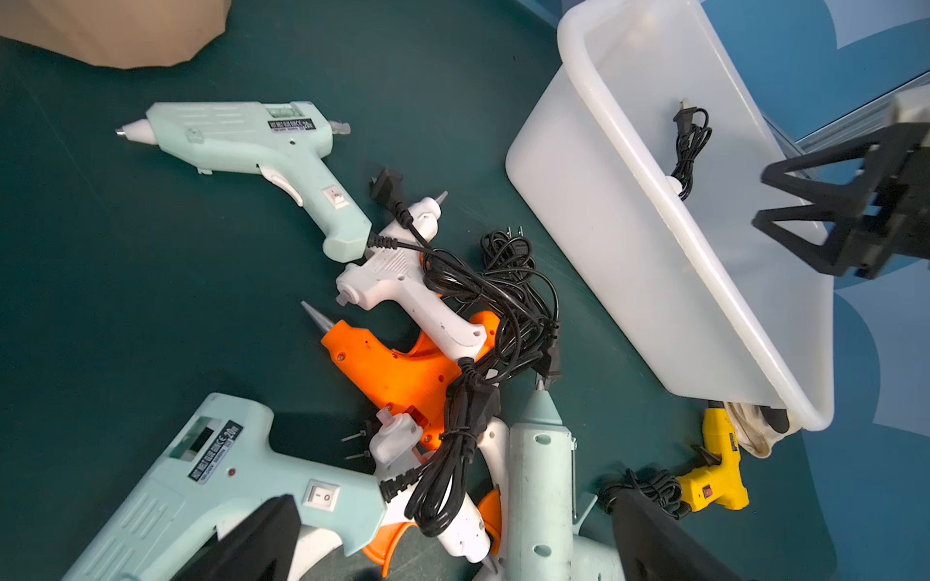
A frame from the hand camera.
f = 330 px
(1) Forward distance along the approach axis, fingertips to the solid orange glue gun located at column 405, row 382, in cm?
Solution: 10.5cm
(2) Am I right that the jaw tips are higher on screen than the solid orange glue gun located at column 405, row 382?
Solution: nope
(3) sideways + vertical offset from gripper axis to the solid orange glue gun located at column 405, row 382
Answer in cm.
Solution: left by 3.4cm, then down by 4.3cm
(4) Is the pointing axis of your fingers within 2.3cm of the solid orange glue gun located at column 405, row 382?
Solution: nope
